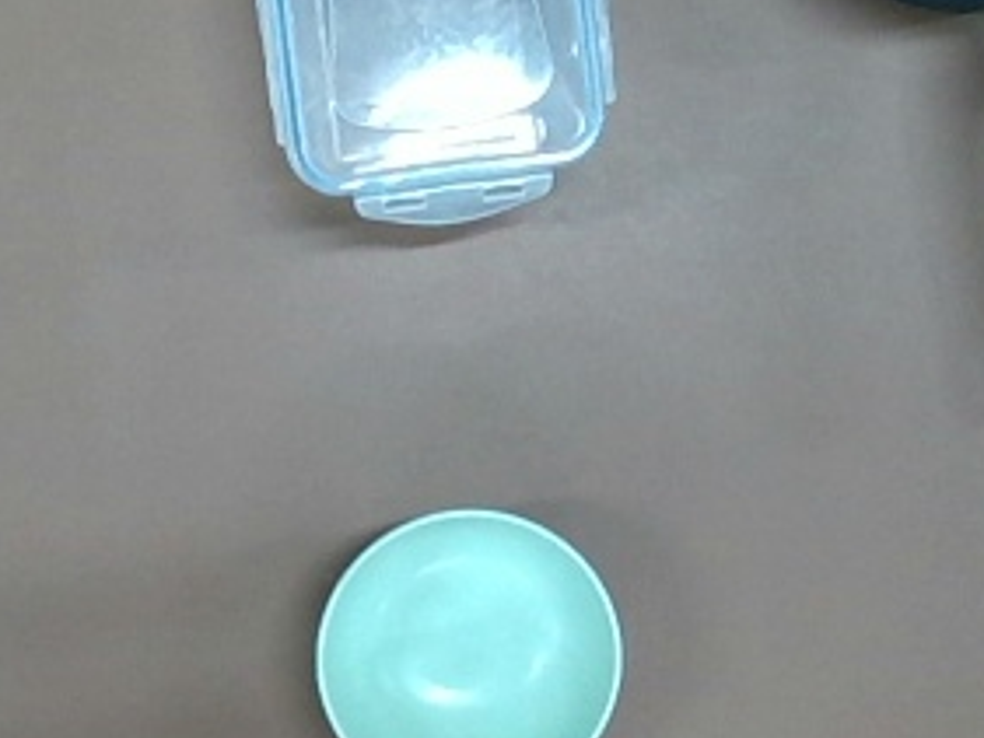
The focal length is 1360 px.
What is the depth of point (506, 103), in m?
0.567
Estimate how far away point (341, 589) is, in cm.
61.8
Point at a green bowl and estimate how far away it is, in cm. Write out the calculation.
Pixel: (474, 652)
Endpoints: (316, 659), (621, 659)
Size in the image = 621 - 316 = 305 px
Actual size ≈ 14.0 cm
Distance from the camera = focal length * actual size / size in the image = 1360 * 14.0 / 305 = 62.4 cm
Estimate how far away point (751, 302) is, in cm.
62.8
